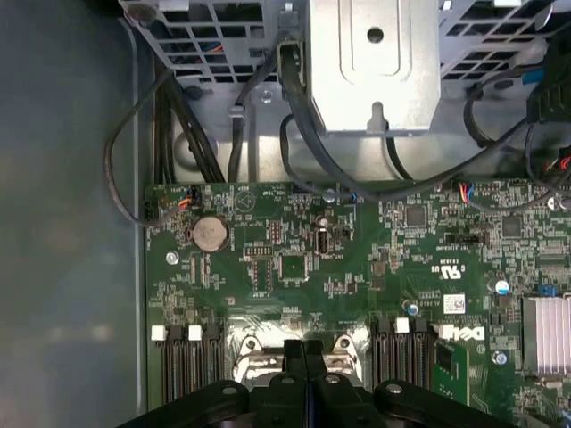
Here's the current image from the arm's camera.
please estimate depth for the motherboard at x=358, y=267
8in.
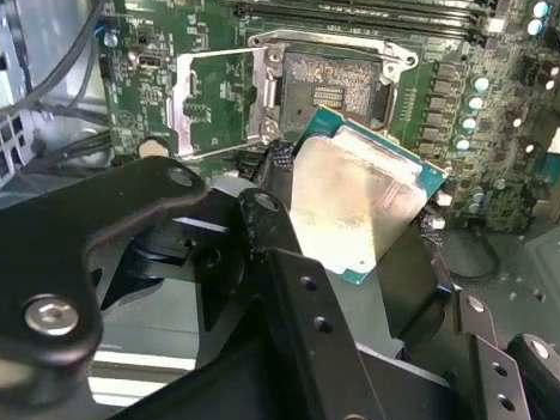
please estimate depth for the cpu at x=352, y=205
6in.
